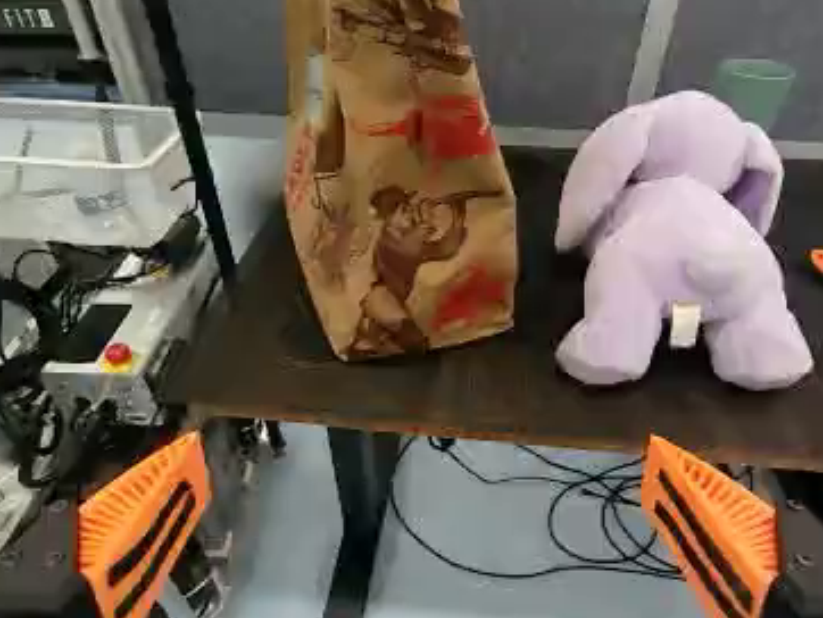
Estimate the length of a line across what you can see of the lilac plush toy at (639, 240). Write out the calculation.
Real size ≈ 20.1 cm
Edge pixels: (555, 240), (767, 240)
Size in the image = 767 − 555 = 212 px
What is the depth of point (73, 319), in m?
0.774
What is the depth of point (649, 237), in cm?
47.7
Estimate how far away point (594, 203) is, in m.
0.551
